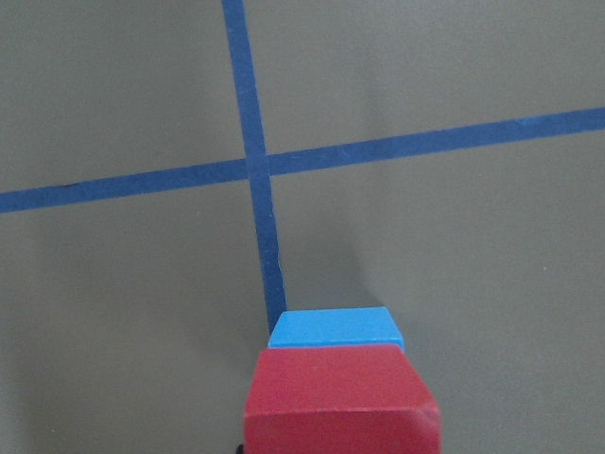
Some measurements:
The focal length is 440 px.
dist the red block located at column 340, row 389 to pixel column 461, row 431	4.5 inches
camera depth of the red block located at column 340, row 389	5.2 inches
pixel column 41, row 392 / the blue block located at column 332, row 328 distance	6.3 inches
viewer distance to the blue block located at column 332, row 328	7.1 inches
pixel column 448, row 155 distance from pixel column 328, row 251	2.8 inches
